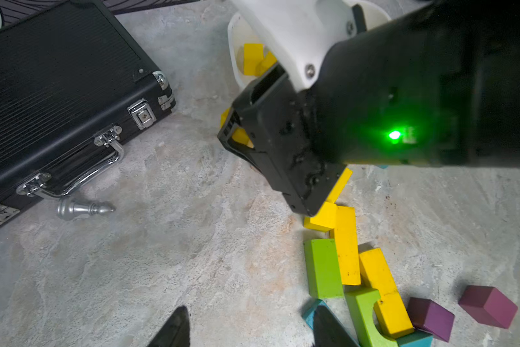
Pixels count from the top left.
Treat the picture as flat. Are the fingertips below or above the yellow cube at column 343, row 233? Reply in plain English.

The fingertips appear below the yellow cube at column 343, row 233 in the picture.

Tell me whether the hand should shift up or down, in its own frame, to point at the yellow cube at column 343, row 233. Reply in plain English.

For pointing at the yellow cube at column 343, row 233, the required vertical shift in the tool frame is down.

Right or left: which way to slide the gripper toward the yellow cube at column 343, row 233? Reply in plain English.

It's right for the yellow cube at column 343, row 233.

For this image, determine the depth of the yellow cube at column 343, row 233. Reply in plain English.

The camera is 27.3 centimeters from the yellow cube at column 343, row 233.

